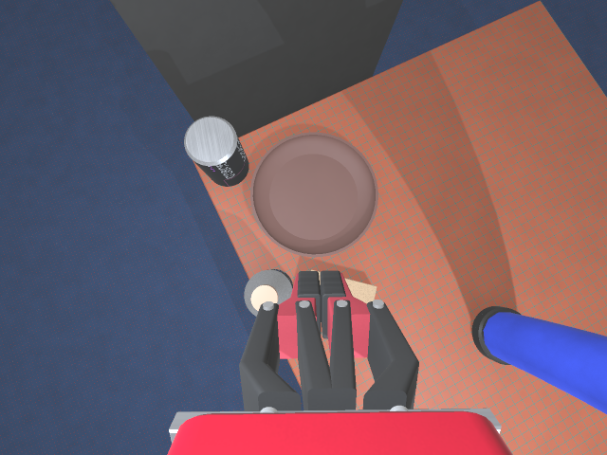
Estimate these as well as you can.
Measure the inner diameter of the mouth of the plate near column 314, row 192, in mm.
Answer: Around 207 mm.
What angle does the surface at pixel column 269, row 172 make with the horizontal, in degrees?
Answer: Around 27°.
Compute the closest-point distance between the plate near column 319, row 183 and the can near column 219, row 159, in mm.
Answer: Around 15 mm.
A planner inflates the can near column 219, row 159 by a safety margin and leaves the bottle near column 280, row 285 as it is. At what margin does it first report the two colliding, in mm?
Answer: Around 159 mm.
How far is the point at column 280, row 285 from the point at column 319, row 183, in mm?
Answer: Around 219 mm.
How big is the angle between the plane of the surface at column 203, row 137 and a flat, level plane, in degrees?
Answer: Around 0°.
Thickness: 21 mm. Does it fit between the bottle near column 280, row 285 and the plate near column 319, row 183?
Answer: Yes.
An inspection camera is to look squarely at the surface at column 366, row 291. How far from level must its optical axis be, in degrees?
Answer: Around 90°.
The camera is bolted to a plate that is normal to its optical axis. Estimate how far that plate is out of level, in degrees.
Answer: Around 8°.
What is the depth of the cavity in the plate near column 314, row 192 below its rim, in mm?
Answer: Around 22 mm.
